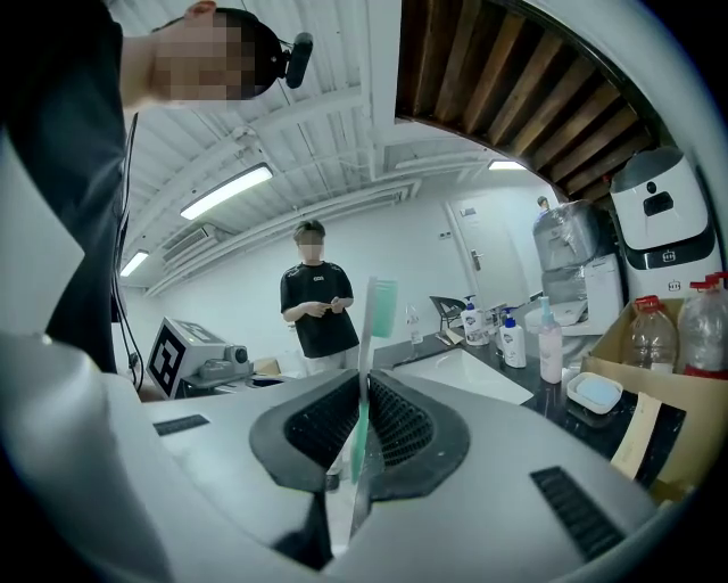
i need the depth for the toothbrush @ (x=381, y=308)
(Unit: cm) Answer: ~11 centimeters
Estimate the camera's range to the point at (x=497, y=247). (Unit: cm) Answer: ~243 centimeters
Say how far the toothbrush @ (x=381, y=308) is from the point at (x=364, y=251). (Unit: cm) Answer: ~251 centimeters
